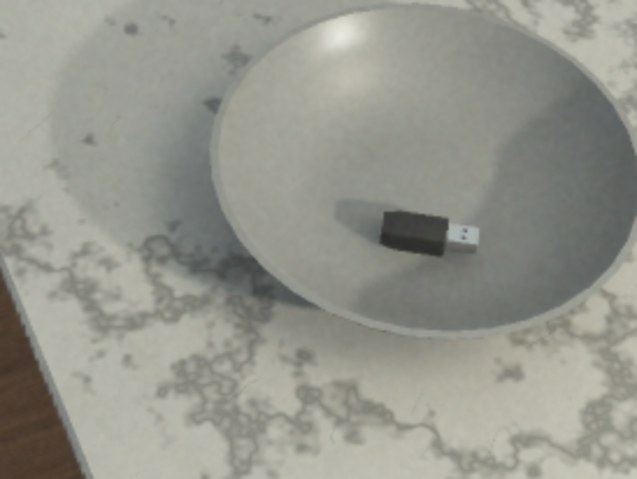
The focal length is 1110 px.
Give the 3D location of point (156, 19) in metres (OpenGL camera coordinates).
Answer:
(-0.068, 0.092, -0.492)

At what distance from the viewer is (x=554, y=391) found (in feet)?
1.269

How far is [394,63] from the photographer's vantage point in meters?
0.461

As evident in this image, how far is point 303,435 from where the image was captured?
0.373m

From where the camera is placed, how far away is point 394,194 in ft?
1.424

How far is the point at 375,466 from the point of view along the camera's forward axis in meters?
0.367

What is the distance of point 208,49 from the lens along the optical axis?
483mm

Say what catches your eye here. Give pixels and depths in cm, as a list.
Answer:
- bowl (435, 152): 44.8 cm
- plug (426, 233): 40.9 cm

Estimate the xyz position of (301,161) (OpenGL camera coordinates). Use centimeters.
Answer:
(-0.6, 3.0, -43.8)

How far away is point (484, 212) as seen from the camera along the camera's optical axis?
16.94 inches

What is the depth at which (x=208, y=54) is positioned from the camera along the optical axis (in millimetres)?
481
